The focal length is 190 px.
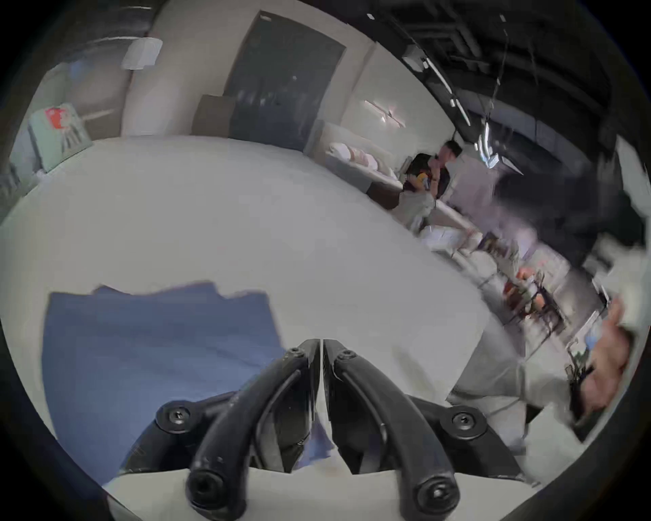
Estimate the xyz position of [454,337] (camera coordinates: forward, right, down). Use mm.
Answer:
(294, 243, 146)

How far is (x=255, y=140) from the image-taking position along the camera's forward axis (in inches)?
90.79

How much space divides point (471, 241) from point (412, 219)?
356.3 cm

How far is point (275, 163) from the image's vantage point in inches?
28.99

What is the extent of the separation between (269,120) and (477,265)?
4.357 metres

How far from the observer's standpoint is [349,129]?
9.265ft

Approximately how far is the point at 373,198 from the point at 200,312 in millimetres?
1936

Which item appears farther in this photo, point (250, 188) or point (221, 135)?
point (221, 135)

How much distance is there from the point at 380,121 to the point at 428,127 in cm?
159.2

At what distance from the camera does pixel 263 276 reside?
0.233 meters

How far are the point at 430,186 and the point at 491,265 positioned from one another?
9.163 ft

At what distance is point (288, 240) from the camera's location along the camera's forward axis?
0.317 m

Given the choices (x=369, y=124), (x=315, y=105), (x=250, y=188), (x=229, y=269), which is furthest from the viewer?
(x=369, y=124)

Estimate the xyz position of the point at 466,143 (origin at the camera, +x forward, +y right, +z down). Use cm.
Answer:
(442.1, 459.6, -382.6)

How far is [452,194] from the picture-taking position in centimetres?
618.4

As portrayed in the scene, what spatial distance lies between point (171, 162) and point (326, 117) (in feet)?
9.589

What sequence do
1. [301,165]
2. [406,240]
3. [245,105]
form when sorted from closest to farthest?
[406,240] < [301,165] < [245,105]

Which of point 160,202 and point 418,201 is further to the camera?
point 418,201

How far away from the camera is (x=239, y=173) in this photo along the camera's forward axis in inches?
19.24

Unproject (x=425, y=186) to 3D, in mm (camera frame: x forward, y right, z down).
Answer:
(1543, 917, -681)

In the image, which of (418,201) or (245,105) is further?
(245,105)

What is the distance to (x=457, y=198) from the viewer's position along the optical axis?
20.100 ft

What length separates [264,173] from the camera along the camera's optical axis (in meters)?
0.572
